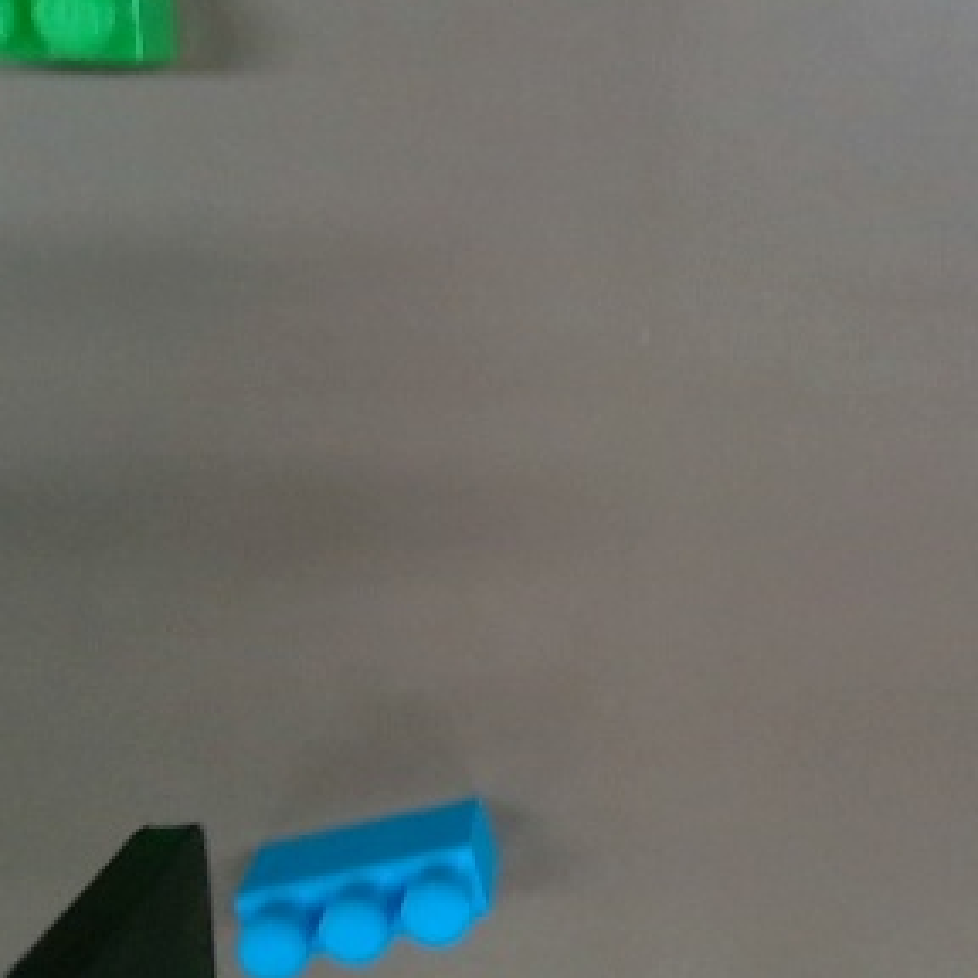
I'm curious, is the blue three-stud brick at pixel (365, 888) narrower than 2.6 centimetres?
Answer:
no
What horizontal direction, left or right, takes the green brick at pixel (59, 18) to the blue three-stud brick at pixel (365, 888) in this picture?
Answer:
right
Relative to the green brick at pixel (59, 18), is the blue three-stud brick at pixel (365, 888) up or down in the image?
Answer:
down
